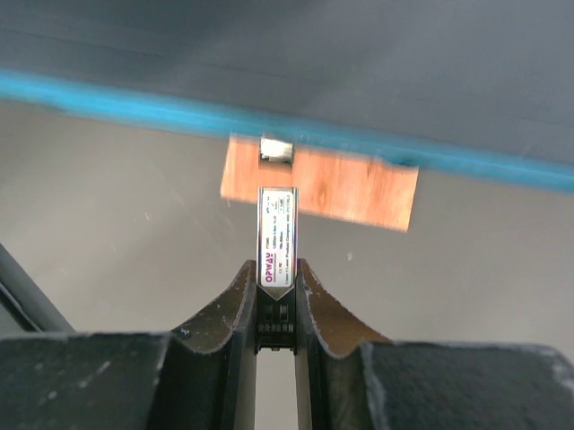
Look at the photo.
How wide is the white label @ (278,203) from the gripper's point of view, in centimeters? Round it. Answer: 1
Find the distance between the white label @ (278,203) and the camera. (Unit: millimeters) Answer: 114
